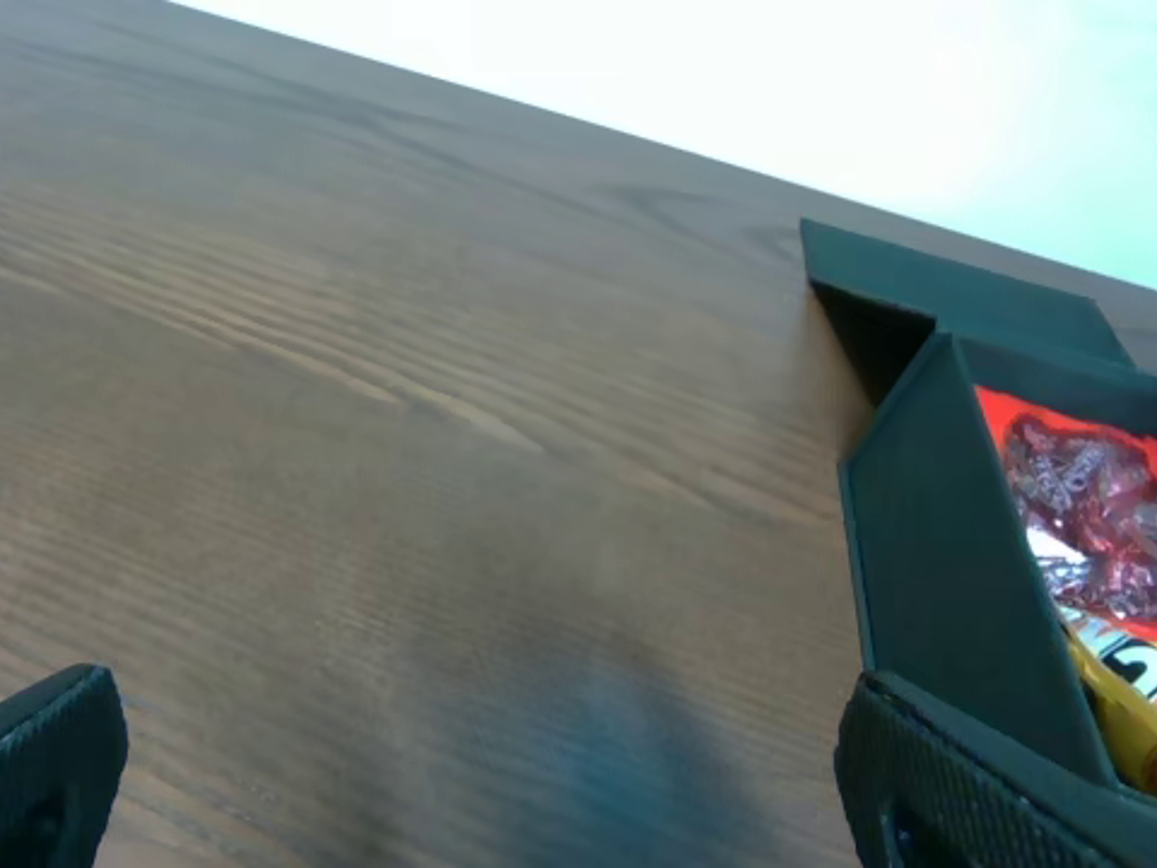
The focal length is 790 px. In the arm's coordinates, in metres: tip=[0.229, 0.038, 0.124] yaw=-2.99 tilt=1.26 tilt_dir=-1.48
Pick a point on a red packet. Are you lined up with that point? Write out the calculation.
Red packet: at (1122, 493)
Going straight down, the gripper lands: below the picture
Error right in the picture ≈ 0.247 m
Error up in the picture ≈ 0.138 m
Picture right, in the arm's axes = (cos(yaw), sin(yaw)) = (cos(-2.99), sin(-2.99)) = (-0.989, -0.151)
Picture up, in the arm's axes = (-sin(yaw), cos(yaw)) = (0.151, -0.989)
Move = error right * picture right + error up * picture up = 0.247 * (-0.989, -0.151) + 0.138 * (0.151, -0.989) = (-0.223, -0.174) m
New position = tip + move = (0.229, 0.038) + (-0.223, -0.174) = (0.006, -0.136) m
Distance to move = sqrt((-0.223)^2 + (-0.174)^2) = 0.283 m
Lined up (within 0.02 m)? 0.283 >= 0.02, so no
